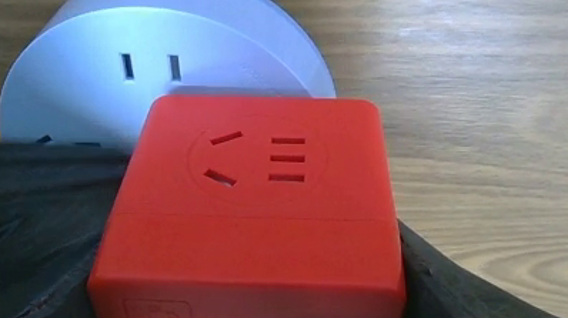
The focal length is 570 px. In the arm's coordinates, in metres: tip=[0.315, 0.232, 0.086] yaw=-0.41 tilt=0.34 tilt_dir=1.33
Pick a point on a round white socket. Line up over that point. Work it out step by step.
Round white socket: pixel (147, 33)
Going straight down, the gripper lands at: (258, 231)
Gap right in the image: about -0.028 m
Gap up in the image: about 0.048 m
Image right, in the arm's axes = (cos(yaw), sin(yaw)) = (cos(-0.41), sin(-0.41)) = (0.917, -0.399)
Image up, in the arm's axes = (-sin(yaw), cos(yaw)) = (0.399, 0.917)
Move = gap right * image right + gap up * image up = -0.028 * (0.917, -0.399) + 0.048 * (0.399, 0.917) = (-0.007, 0.055) m
Target = tip + move = (0.315, 0.232) + (-0.007, 0.055) = (0.308, 0.287) m
Length of the move = sqrt((-0.007)^2 + 0.055^2) = 0.055 m
Lined up already (within 0.02 m)? 0.055 >= 0.02, so no
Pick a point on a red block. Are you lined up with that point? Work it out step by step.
Red block: pixel (249, 288)
Going straight down, the gripper lands at: (258, 231)
Gap right in the image: about 0.002 m
Gap up in the image: about 0.020 m (measured in the arm's xy plane; from this camera angle, the point appears below the landing spot)
Image right, in the arm's axes = (cos(yaw), sin(yaw)) = (cos(-0.41), sin(-0.41)) = (0.917, -0.399)
Image up, in the arm's axes = (-sin(yaw), cos(yaw)) = (0.399, 0.917)
Move = gap right * image right + gap up * image up = 0.002 * (0.917, -0.399) + 0.020 * (0.399, 0.917) = (0.010, 0.018) m
Target = tip + move = (0.315, 0.232) + (0.010, 0.018) = (0.325, 0.250) m
Length of the move = sqrt(0.010^2 + 0.018^2) = 0.021 m
Lined up (within 0.02 m)? 0.021 >= 0.02, so no
